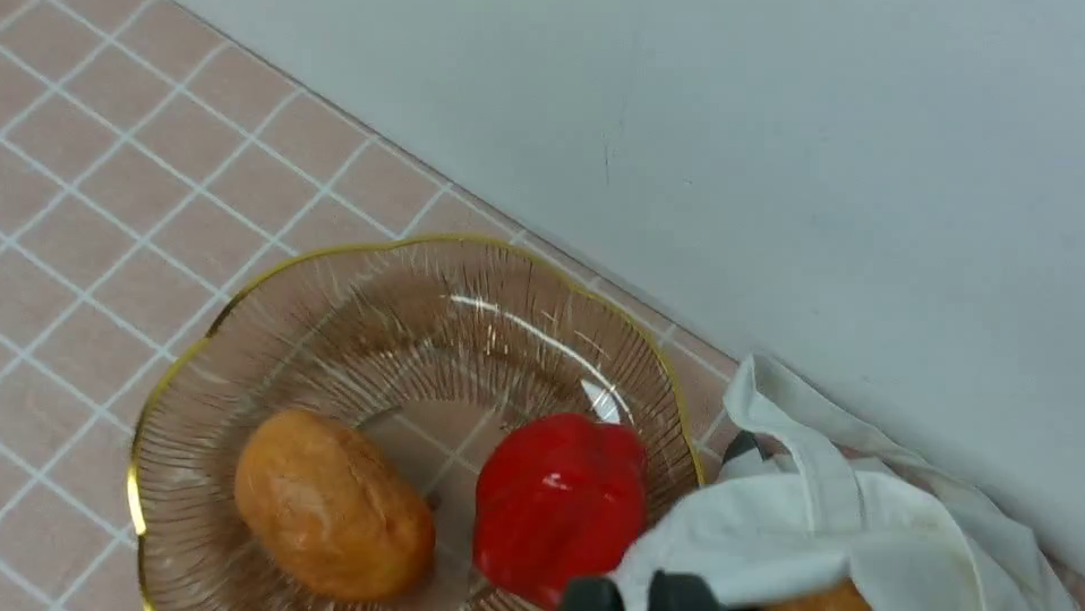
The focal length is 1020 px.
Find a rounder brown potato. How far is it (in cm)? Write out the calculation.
Pixel: (334, 511)
Opposite edges: (257, 428), (403, 591)
Size in pixels = sqrt((403 - 257)^2 + (591 - 428)^2) = 219 px
Actual size ≈ 9.3 cm
Depth = focal length * actual size / size in pixels = 1020 * 9.3 / 219 = 43.3 cm
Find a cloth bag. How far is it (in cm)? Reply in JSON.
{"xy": [817, 520], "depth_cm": 39.4}
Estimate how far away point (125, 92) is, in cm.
53.2
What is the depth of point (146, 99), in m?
0.53
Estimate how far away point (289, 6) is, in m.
0.49
